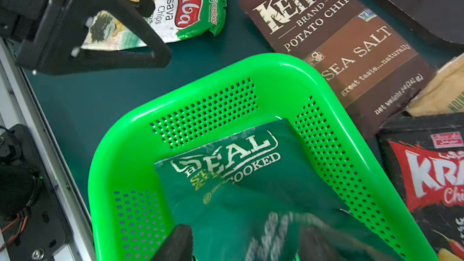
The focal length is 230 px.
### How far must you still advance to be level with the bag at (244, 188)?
4 inches.

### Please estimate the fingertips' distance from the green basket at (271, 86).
9 inches.

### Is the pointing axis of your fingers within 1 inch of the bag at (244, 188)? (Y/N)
N.

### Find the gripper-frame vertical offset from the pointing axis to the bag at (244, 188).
3 inches down.

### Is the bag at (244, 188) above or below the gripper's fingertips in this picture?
Above.

